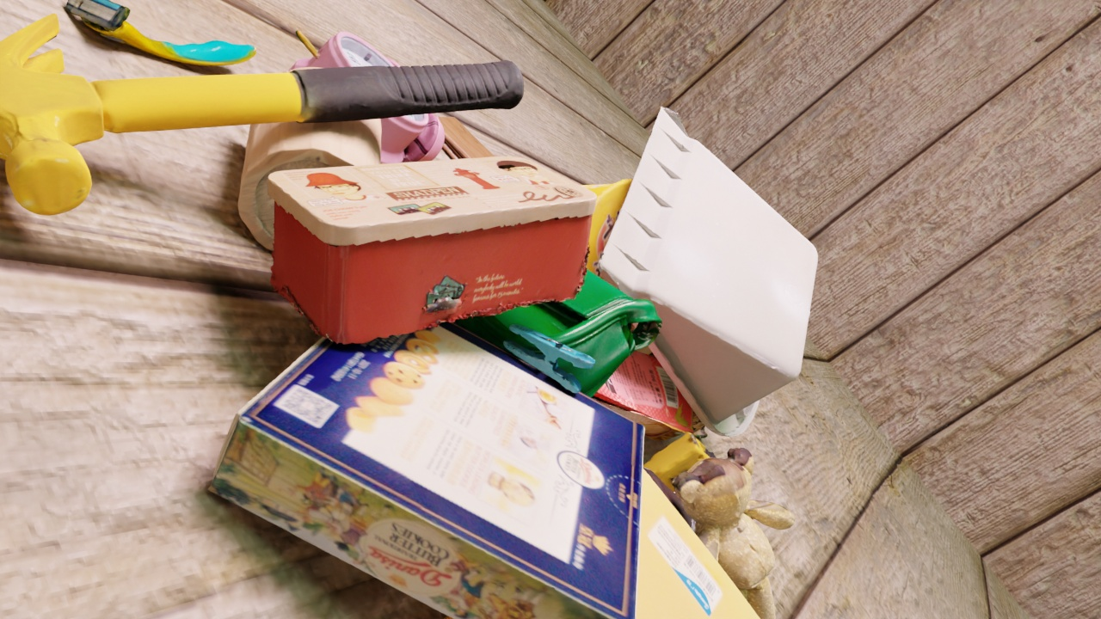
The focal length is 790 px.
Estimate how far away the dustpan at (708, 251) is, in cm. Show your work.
Edge pixels: (625, 194), (800, 371)
True span ≈ 23.1 cm
Span in pixels = √((800 - 625)² + (371 - 194)²) = 249 px
Distance = focal length × true span / span in pixels = 790 × 23.1 / 249 = 73.3 cm
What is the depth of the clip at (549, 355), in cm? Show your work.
Edge pixels: (508, 327), (592, 367)
True span ≈ 5.5 cm
Span in pixels = √((592 - 508)² + (367 - 327)²) = 93 px
Distance = focal length × true span / span in pixels = 790 × 5.5 / 93 = 46.7 cm
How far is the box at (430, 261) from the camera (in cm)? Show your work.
Edge pixels: (271, 253), (590, 234)
True span ≈ 17.9 cm
Span in pixels = √((590 - 271)² + (253 - 234)²) = 320 px
Distance = focal length × true span / span in pixels = 790 × 17.9 / 320 = 44.2 cm
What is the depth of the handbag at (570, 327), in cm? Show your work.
Edge pixels: (457, 322), (660, 327)
True span ≈ 14.1 cm
Span in pixels = √((660 - 457)² + (327 - 322)²) = 203 px
Distance = focal length × true span / span in pixels = 790 × 14.1 / 203 = 54.9 cm
